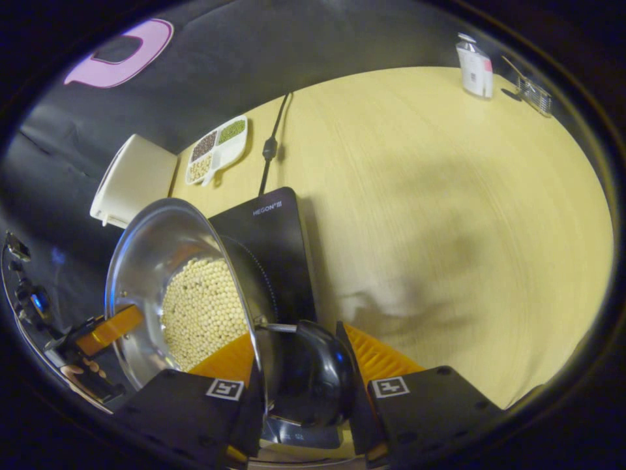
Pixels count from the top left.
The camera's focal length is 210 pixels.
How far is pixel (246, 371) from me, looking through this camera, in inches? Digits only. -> 3.1
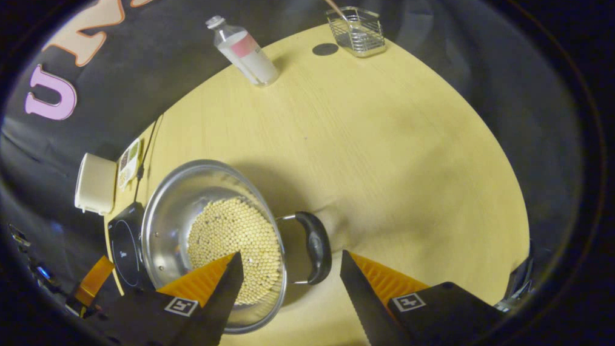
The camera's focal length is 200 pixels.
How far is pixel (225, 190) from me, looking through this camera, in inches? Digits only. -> 10.7
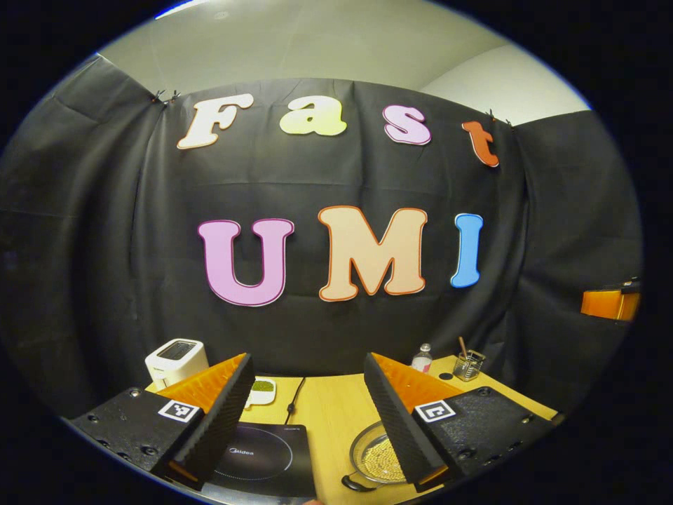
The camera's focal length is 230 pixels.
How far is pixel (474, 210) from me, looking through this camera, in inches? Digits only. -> 30.0
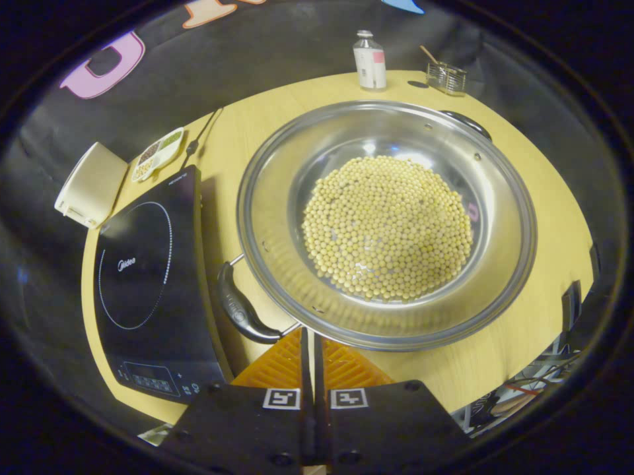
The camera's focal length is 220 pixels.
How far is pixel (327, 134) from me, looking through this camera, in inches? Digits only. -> 8.8
